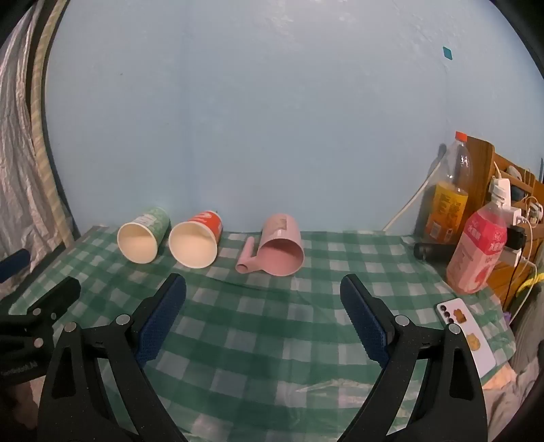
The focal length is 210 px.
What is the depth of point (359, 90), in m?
0.304
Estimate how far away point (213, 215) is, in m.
0.406
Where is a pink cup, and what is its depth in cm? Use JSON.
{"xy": [280, 252], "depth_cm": 37.0}
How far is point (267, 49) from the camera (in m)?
0.283
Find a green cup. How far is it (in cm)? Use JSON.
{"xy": [140, 237], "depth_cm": 37.9}
